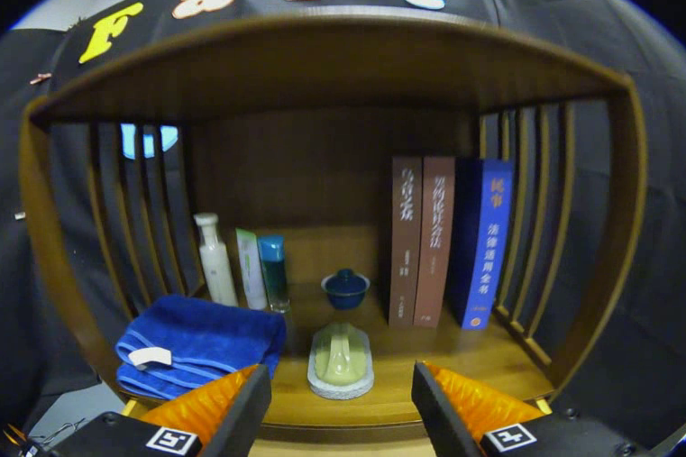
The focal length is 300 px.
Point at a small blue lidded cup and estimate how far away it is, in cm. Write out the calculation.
Location: (345, 287)
Endpoints: (323, 279), (363, 299)
Apparent size = sqrt((363 - 323)**2 + (299 - 279)**2) = 45 px
Actual size ~ 7.2 cm
Depth = focal length * actual size / apparent size = 300 * 7.2 / 45 = 48.0 cm
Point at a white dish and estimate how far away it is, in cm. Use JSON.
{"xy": [341, 361], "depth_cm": 28.3}
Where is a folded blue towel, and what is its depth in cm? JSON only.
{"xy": [200, 342], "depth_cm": 29.1}
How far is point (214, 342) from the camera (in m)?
0.291
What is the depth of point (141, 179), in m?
0.337
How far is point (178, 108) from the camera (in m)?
0.299
